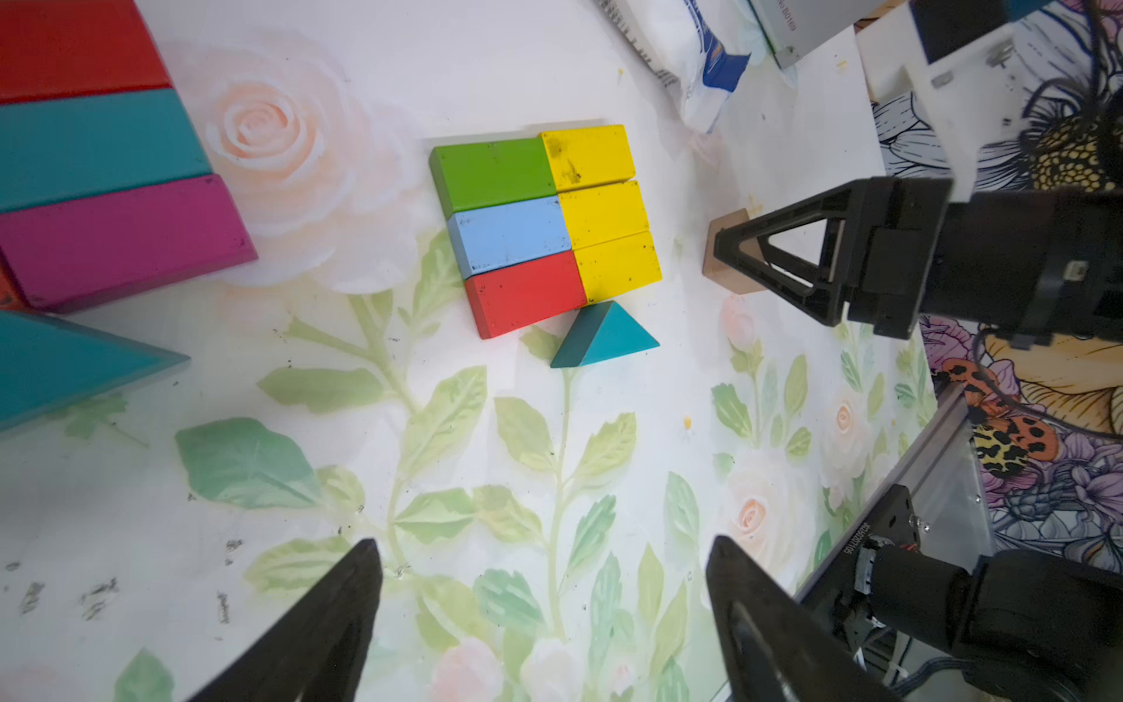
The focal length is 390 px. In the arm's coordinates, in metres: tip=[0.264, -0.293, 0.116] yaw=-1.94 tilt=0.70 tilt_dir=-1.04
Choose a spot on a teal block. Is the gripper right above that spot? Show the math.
Teal block: at (606, 334)
Where the gripper would land: (445, 462)
Gap right in the image ~ 0.077 m
Gap up in the image ~ 0.059 m
Image right, in the arm's axes = (cos(yaw), sin(yaw)) = (cos(-1.94), sin(-1.94)) = (-0.361, -0.933)
Image up, in the arm's axes = (-sin(yaw), cos(yaw)) = (0.933, -0.361)
Move = gap right * image right + gap up * image up = 0.077 * (-0.361, -0.933) + 0.059 * (0.933, -0.361) = (0.027, -0.093) m
Goal = tip + move = (0.264, -0.293) + (0.027, -0.093) = (0.291, -0.386) m
Distance to move = sqrt(0.027**2 + (-0.093)**2) = 0.097 m
Lined up (within 0.02 m)? 0.097 >= 0.02, so no
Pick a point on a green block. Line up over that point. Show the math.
Green block: at (489, 174)
Where the gripper would land: (445, 462)
Gap right in the image ~ 0.018 m
Gap up in the image ~ 0.134 m
Image right, in the arm's axes = (cos(yaw), sin(yaw)) = (cos(-1.94), sin(-1.94)) = (-0.361, -0.933)
Image up, in the arm's axes = (-sin(yaw), cos(yaw)) = (0.933, -0.361)
Move = gap right * image right + gap up * image up = 0.018 * (-0.361, -0.933) + 0.134 * (0.933, -0.361) = (0.119, -0.065) m
Goal = tip + move = (0.264, -0.293) + (0.119, -0.065) = (0.383, -0.358) m
Distance to move = sqrt(0.119**2 + (-0.065)**2) = 0.136 m
Already lined up (within 0.02 m)? 0.136 >= 0.02, so no
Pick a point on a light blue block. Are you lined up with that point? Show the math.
Light blue block: at (134, 157)
Where the gripper would land: (445, 462)
Gap right in the image ~ -0.111 m
Gap up in the image ~ 0.112 m
Image right, in the arm's axes = (cos(yaw), sin(yaw)) = (cos(-1.94), sin(-1.94)) = (-0.361, -0.933)
Image up, in the arm's axes = (-sin(yaw), cos(yaw)) = (0.933, -0.361)
Move = gap right * image right + gap up * image up = -0.111 * (-0.361, -0.933) + 0.112 * (0.933, -0.361) = (0.145, 0.063) m
Goal = tip + move = (0.264, -0.293) + (0.145, 0.063) = (0.409, -0.230) m
Distance to move = sqrt(0.145**2 + 0.063**2) = 0.158 m
Lined up (within 0.02 m)? 0.158 >= 0.02, so no
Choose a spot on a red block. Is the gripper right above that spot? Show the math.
Red block: at (532, 291)
Where the gripper would land: (445, 462)
Gap right in the image ~ 0.041 m
Gap up in the image ~ 0.080 m
Image right, in the arm's axes = (cos(yaw), sin(yaw)) = (cos(-1.94), sin(-1.94)) = (-0.361, -0.933)
Image up, in the arm's axes = (-sin(yaw), cos(yaw)) = (0.933, -0.361)
Move = gap right * image right + gap up * image up = 0.041 * (-0.361, -0.933) + 0.080 * (0.933, -0.361) = (0.060, -0.067) m
Goal = tip + move = (0.264, -0.293) + (0.060, -0.067) = (0.324, -0.360) m
Distance to move = sqrt(0.060**2 + (-0.067)**2) = 0.090 m
Lined up (within 0.02 m)? 0.090 >= 0.02, so no
